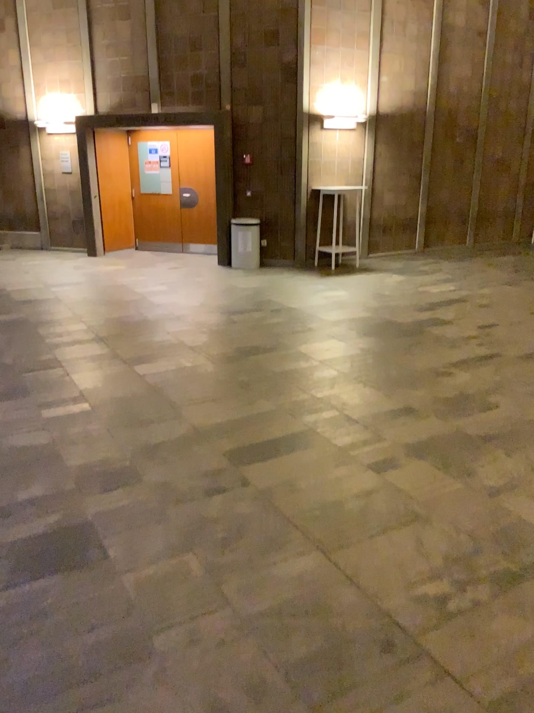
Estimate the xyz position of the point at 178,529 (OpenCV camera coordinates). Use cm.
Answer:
(-37, 77, 252)

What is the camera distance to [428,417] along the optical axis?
11.9 feet

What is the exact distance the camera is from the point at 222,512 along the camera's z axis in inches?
104

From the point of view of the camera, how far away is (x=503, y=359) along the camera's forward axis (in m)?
4.58

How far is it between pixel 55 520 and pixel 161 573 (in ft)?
2.07

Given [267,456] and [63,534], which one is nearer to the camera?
[63,534]

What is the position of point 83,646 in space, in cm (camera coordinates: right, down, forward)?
(-59, 96, 191)

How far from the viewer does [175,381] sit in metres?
4.19

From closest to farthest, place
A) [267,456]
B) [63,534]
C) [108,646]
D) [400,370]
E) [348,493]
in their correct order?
[108,646]
[63,534]
[348,493]
[267,456]
[400,370]

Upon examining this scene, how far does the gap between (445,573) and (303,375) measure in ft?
7.24

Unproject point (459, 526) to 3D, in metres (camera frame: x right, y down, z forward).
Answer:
(0.83, 0.76, 2.55)

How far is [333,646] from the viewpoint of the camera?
75.4 inches

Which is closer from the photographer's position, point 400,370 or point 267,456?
point 267,456

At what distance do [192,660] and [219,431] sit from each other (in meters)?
1.66

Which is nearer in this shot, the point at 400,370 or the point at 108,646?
the point at 108,646

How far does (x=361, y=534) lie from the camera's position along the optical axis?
2486 mm

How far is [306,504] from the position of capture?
2707mm

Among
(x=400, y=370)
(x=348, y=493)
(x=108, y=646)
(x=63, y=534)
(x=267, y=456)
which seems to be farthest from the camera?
(x=400, y=370)

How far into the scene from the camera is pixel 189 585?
219cm

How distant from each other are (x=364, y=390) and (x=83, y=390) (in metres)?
1.92

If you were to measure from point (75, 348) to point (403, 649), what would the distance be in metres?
3.75

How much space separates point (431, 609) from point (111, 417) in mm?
2220

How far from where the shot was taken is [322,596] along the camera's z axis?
2.14 metres
